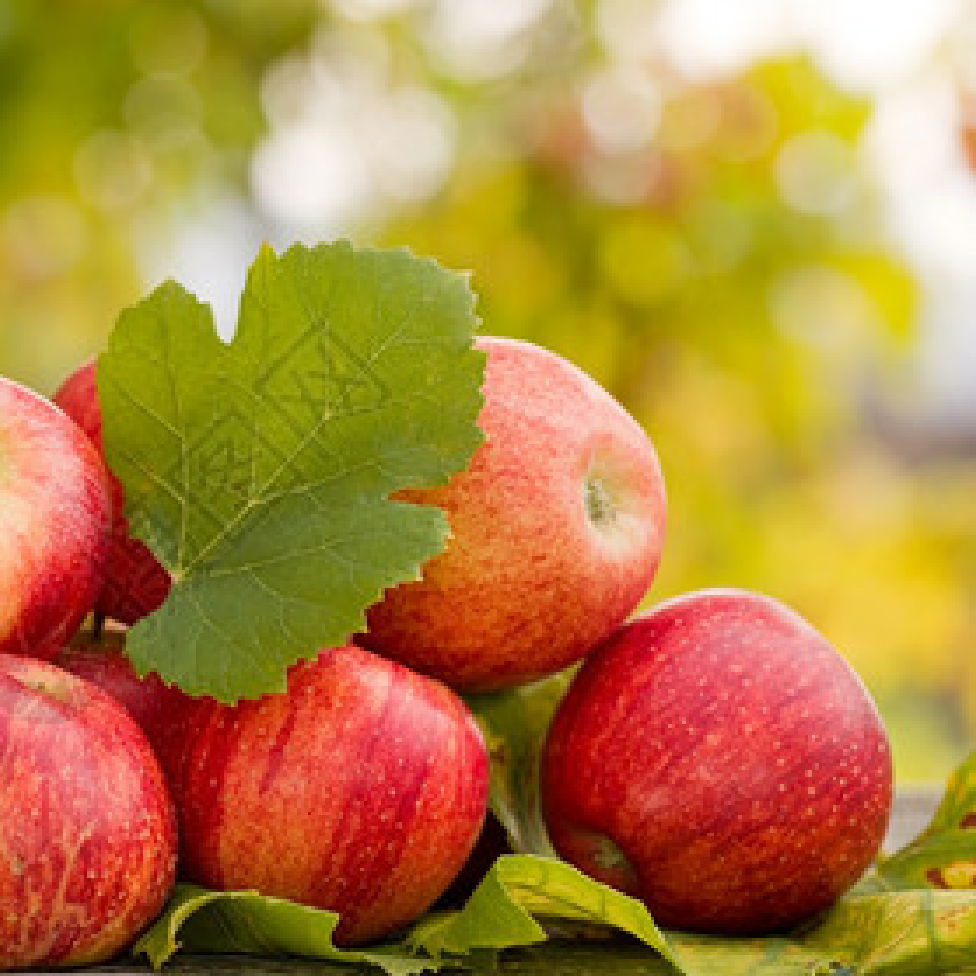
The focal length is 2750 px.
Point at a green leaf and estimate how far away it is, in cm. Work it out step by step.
Position in the image: (288, 453)
Opposite edges: (176, 683), (386, 253)
Size in the image = √((386 - 176)² + (683 - 253)²) = 479 px
True size ≈ 10.1 cm
Distance = focal length × true size / size in the image = 2750 × 10.1 / 479 = 58.0 cm
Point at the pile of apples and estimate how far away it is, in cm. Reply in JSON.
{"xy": [131, 781], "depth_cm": 55.3}
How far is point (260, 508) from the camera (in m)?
0.589
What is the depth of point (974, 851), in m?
0.629
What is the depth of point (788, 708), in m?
0.596
